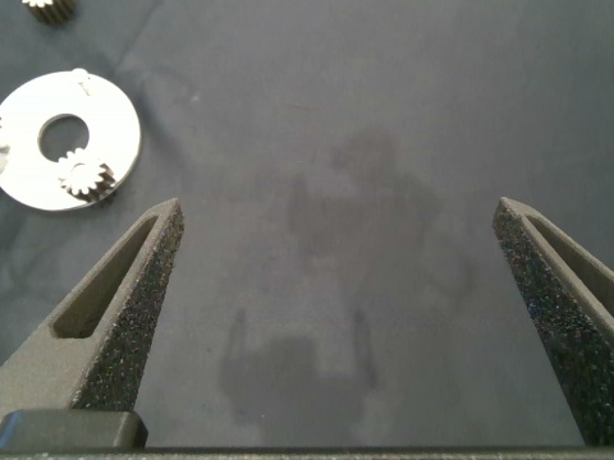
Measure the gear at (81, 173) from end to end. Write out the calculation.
Real span ~ 5.0 cm
Edge pixels: (59, 159), (107, 191)
Span in pixels = sqrt((107 - 59)**2 + (191 - 159)**2) = 58 px
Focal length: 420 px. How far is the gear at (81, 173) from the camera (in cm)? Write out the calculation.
Depth = focal length * real span / span in pixels = 420 * 5.0 / 58 = 36.2 cm
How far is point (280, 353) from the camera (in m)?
0.356
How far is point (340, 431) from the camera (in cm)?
34.3
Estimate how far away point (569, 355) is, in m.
0.089
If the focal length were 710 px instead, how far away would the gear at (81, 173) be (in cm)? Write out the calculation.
Depth = focal length * real span / span in pixels = 710 * 5.0 / 58 = 61.2 cm
